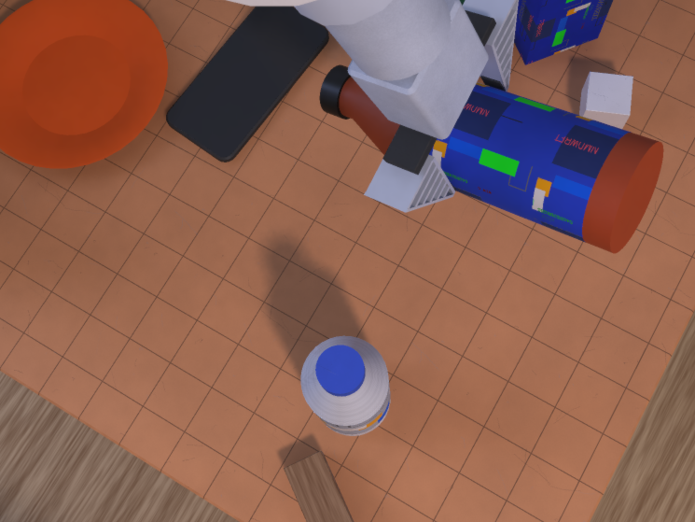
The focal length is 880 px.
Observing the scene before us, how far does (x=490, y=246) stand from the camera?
0.690m

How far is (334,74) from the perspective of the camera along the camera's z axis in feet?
1.706

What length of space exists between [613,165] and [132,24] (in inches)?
18.85

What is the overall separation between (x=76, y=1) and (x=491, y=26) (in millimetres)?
460

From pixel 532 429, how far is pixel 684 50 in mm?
338

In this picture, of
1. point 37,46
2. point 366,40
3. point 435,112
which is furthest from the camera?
point 37,46

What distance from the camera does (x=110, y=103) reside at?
0.741 metres

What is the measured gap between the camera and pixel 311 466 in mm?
632

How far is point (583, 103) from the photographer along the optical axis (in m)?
0.699

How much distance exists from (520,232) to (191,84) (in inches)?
11.78

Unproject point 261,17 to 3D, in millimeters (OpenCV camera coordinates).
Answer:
(-74, -209, 750)

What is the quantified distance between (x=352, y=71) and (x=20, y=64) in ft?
1.538

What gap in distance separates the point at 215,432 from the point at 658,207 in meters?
0.386

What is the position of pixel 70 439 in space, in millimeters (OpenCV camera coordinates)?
(-409, 263, 1288)

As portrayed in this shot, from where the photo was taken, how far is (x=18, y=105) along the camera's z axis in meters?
0.744

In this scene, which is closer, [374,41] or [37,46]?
[374,41]

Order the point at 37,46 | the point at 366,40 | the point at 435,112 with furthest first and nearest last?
the point at 37,46, the point at 435,112, the point at 366,40

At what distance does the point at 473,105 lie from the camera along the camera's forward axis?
46.2 cm

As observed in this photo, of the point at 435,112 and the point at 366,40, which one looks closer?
the point at 366,40

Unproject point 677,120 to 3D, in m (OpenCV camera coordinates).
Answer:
(0.267, -0.113, 0.709)

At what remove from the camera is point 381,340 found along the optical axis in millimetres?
675

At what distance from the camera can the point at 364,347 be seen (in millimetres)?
569
